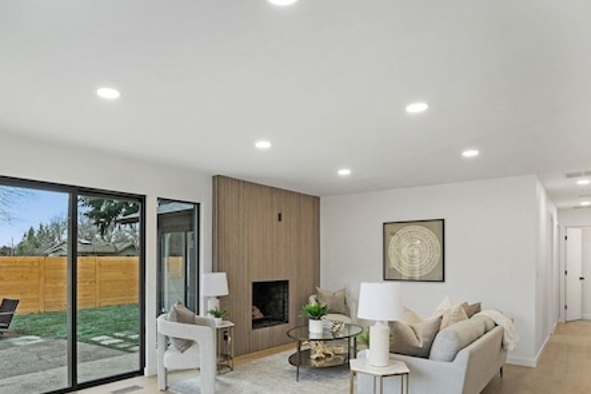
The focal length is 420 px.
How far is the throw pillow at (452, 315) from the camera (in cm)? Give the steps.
Endpoints: (440, 328), (468, 316)
Actual span: about 29.3 cm
Apparent span = sqrt((468 - 440)^2 + (328 - 316)^2) = 30 px
Distance = focal length * actual span / apparent span = 420 * 29.3 / 30 = 410.2 cm
